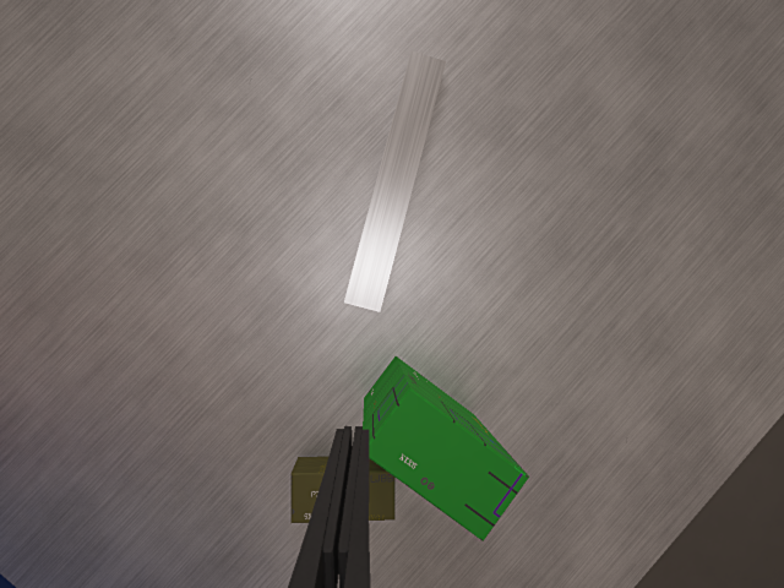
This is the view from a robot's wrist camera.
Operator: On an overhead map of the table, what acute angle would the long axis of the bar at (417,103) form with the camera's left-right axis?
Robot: 75°
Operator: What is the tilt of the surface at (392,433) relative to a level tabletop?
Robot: 0°
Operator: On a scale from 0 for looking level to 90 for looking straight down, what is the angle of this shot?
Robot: 87°
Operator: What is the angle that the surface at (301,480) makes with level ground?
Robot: 2°
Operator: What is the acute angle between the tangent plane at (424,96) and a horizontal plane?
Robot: 0°
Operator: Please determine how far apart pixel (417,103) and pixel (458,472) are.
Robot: 8 inches
